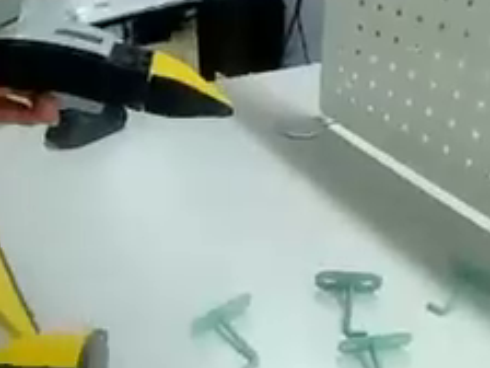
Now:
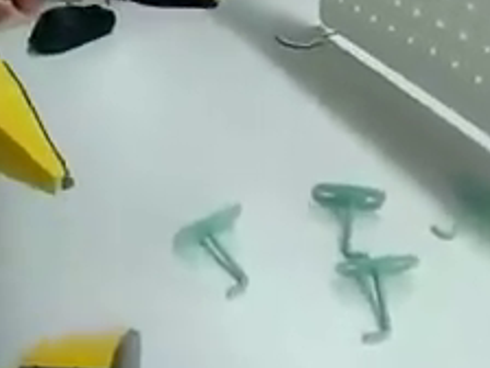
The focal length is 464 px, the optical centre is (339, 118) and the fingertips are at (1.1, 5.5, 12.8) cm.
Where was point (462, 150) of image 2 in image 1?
[455, 229]
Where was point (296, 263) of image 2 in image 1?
[302, 344]
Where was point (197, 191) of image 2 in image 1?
[208, 282]
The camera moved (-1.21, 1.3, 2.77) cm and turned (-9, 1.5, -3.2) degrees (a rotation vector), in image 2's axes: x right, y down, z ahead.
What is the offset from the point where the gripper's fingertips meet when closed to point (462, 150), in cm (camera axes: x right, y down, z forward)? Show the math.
Same point in image 1: (455, 229)
Lens distortion: too large to triangulate
Estimated depth ~ 35.5 cm
Right of the camera ~ 9.7 cm
Down from the camera ~ 2.4 cm
From the fingertips = (right, down, depth) - fingertips = (9.7, 2.4, 35.5) - (1.1, 5.5, 12.8) = (8.6, -3.1, 22.7) cm
Is that point where the fingertips would close? no
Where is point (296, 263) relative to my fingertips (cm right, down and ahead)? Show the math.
Same point in image 1: (302, 344)
Lens distortion: too large to triangulate
Estimated depth ~ 24.6 cm
Right of the camera ~ -2.4 cm
Down from the camera ~ 8.0 cm
From the fingertips = (right, down, depth) - fingertips = (-2.4, 8.0, 24.6) - (1.1, 5.5, 12.8) = (-3.5, 2.5, 11.8) cm
Is that point where the fingertips would close? no
